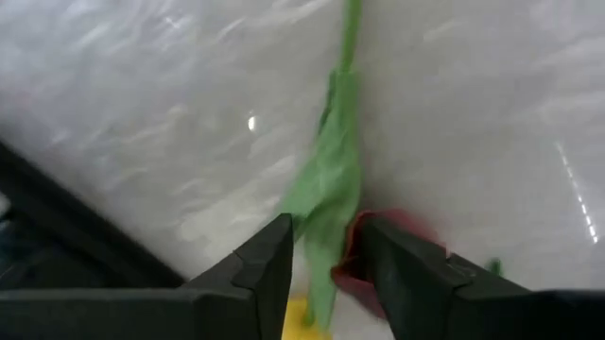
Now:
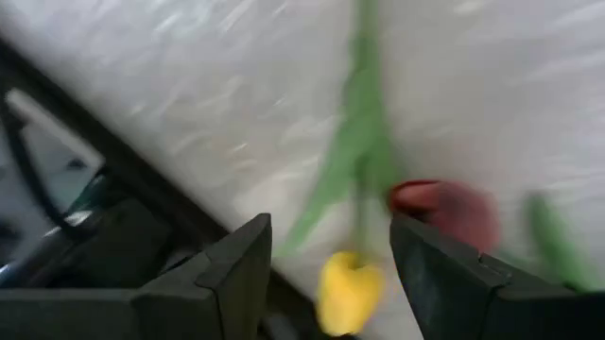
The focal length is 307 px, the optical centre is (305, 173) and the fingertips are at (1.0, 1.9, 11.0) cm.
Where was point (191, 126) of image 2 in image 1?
[127, 158]
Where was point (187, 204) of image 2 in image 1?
[126, 247]
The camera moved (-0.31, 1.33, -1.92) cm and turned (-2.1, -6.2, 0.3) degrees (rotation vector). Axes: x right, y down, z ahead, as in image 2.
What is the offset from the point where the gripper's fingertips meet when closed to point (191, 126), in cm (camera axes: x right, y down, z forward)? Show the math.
In image 1: (127, 158)
Lens distortion: small
With the camera's turn undone = (127, 158) rotated by (2.1, 6.2, -0.3) degrees = (168, 149)
Shift in x = 168 − 191 = -23 px
Pixels from centre = 168 − 305 = -137 px
Depth = (focal length × move right − pixels from centre × move ahead) / shift = (307 × (-0.31) − (-137) × (-1.92)) / (-23) = (-95.17 − 263.04) / (-23) = -358.21 / (-23) = 15.6 cm
Right of the camera = (x − centre x) × depth / focal length = (191 − 305) × 15.6 / 307 = -5.8 cm
Down from the camera = (y − centre y) × depth / focal length = (126 − 173) × 15.6 / 307 = -2.4 cm
From the fingertips = (right, down, depth) − fingertips = (-5.8, -2.4, 15.6) − (1.0, 1.9, 11.0) = (-6.8, -4.3, 4.6) cm
Would closing now pinch that exact spot? no
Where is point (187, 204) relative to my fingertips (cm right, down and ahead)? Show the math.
In image 1: (126, 247)
Lens distortion: small
With the camera's turn undone = (126, 247) rotated by (2.1, 6.2, -0.3) degrees = (170, 232)
Shift in y = 232 − 204 = 28 px
Pixels from centre = 232 − 173 = 59 px
Depth = (focal length × move down − pixels from centre × move ahead) / shift = (307 × 1.33 − 59 × (-1.92)) / 28 = (408.31 − (-113.28)) / 28 = 521.59 / 28 = 18.6 cm
Right of the camera = (x − centre x) × depth / focal length = (187 − 305) × 18.6 / 307 = -7.1 cm
Down from the camera = (y − centre y) × depth / focal length = (204 − 173) × 18.6 / 307 = 1.9 cm
From the fingertips = (right, down, depth) − fingertips = (-7.1, 1.9, 18.6) − (1.0, 1.9, 11.0) = (-8.1, 0.0, 7.6) cm
Would closing now pinch that exact spot? no
